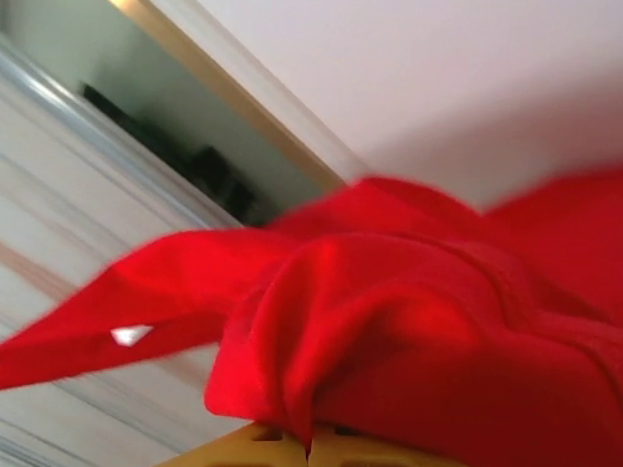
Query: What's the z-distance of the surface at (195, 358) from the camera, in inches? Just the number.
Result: 33.4
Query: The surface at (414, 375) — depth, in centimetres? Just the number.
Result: 8.3
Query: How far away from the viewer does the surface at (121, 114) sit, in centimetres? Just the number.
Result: 389.5
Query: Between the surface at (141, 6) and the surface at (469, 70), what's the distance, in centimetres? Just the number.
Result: 41.9
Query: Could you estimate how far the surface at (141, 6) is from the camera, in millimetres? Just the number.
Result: 632
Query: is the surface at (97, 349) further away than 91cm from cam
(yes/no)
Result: no
